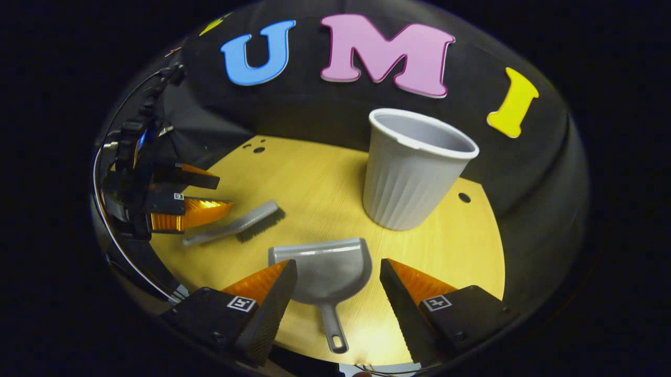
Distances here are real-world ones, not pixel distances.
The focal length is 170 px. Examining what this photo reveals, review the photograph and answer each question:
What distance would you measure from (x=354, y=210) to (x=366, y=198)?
0.187 feet

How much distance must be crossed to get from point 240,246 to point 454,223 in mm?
559

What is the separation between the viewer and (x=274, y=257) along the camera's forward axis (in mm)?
303

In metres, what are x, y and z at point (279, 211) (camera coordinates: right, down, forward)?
(-0.148, 0.055, 0.413)

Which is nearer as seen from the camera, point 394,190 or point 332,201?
point 394,190

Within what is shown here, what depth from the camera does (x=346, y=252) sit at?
0.321m

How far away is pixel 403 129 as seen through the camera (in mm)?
330

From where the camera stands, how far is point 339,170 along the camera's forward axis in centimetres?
55.9

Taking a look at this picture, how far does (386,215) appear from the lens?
0.339m

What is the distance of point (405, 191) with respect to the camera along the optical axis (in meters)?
0.266

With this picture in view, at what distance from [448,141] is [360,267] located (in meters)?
0.347

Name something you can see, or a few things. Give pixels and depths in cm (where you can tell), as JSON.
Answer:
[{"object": "bin", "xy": [414, 168]}, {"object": "tabletop", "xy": [314, 177], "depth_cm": 52.6}, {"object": "dustpan", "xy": [325, 269], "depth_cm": 29.3}]

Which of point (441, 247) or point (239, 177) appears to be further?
point (239, 177)

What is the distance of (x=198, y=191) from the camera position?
46.8 centimetres

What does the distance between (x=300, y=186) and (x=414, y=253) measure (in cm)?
37.4

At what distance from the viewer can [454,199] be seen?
1.481 feet

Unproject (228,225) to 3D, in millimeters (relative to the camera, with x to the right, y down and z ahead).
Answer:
(-231, 81, 298)

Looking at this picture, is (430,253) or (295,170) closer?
(430,253)
